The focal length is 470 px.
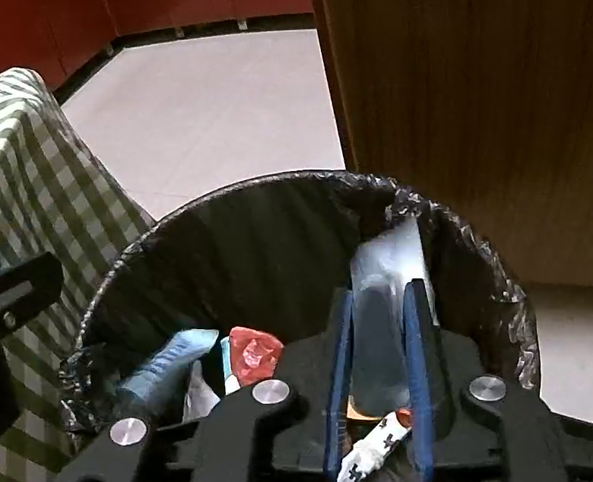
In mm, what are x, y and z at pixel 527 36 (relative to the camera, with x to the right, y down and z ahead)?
(226, -202, 390)

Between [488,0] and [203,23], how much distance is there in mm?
1666

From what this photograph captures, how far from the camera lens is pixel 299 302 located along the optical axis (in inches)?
11.49

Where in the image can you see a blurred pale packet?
(390, 268)

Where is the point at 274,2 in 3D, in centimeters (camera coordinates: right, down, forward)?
(-11.1, -89.3, 161.1)

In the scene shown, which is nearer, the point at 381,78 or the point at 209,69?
the point at 381,78

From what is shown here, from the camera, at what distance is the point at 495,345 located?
193 mm

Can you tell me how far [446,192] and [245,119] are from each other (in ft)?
2.836

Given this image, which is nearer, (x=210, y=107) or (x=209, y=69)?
(x=210, y=107)

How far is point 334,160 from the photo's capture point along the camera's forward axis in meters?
1.118

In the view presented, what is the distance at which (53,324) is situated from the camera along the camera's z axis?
286 mm

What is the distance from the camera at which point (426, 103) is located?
1.632 feet

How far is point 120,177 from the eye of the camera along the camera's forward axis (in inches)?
51.15

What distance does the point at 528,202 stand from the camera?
55.9 cm

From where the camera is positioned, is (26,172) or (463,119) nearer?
(26,172)

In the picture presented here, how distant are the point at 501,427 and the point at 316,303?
22.5 cm

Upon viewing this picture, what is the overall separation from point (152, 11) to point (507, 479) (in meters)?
2.131

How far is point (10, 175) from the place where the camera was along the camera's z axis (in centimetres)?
27.4
